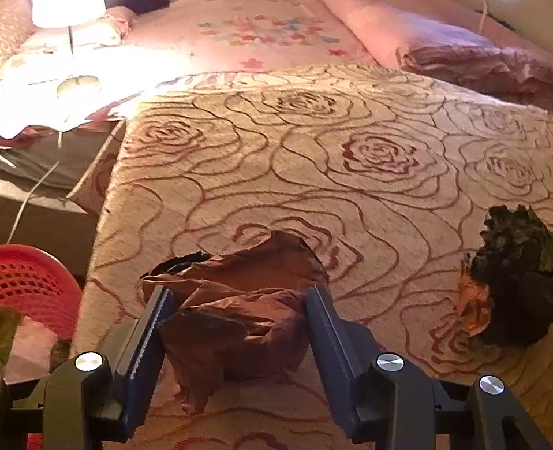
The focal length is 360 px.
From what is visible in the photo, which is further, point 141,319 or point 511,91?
point 511,91

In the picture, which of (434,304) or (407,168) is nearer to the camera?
(434,304)

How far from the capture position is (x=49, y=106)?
649mm

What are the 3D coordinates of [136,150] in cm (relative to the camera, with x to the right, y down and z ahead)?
(-11.3, -6.0, 27.0)

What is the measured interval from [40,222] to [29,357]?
1.626ft

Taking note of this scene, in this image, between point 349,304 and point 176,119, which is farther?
point 176,119

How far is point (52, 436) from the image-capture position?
0.048m

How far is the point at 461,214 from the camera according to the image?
25.0cm

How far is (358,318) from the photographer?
0.611 ft

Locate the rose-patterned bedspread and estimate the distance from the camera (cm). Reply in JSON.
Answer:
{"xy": [352, 171], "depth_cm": 27.3}

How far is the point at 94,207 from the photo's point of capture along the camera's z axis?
1.303ft

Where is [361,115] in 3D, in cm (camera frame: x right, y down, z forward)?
(8.6, -10.7, 33.6)

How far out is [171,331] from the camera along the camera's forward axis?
0.334 feet

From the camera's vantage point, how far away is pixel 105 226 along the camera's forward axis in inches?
8.57

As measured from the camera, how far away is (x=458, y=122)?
13.93 inches

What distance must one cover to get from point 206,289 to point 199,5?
4.854ft

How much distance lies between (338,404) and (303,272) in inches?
2.87

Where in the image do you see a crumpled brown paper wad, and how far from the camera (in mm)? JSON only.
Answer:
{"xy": [236, 304], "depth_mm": 115}

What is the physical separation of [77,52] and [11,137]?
388 mm
